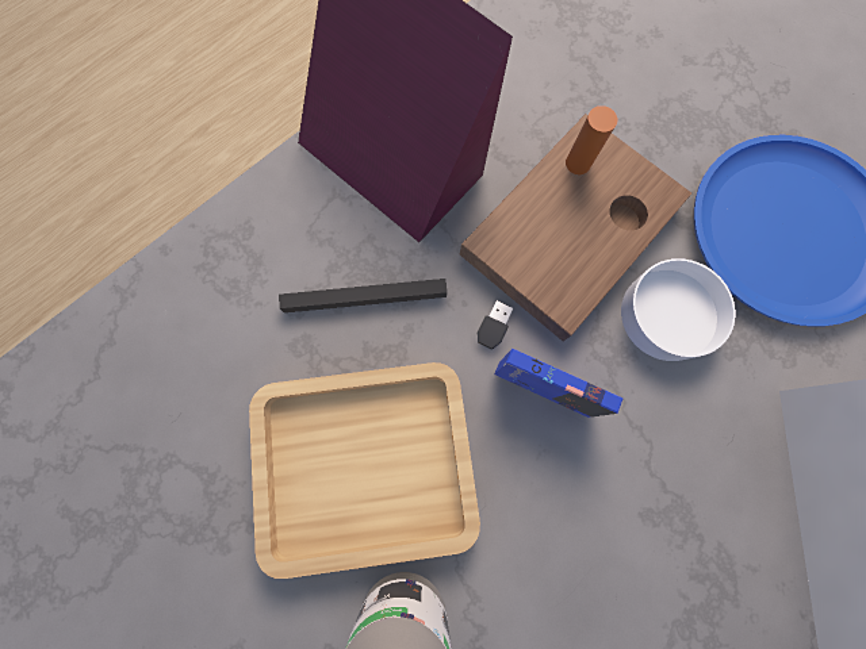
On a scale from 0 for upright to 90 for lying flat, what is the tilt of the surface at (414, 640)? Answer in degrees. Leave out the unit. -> 24
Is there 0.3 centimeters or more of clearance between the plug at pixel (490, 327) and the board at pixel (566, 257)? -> Yep.
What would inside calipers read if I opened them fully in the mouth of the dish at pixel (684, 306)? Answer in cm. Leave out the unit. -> 6.0
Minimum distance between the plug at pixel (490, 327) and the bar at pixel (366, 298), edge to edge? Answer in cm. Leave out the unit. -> 2.8
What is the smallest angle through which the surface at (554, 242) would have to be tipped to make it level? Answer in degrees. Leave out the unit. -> 0
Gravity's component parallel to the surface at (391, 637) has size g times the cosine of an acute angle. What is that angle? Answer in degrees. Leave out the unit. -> 26
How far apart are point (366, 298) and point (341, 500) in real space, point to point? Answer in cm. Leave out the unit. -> 12.2
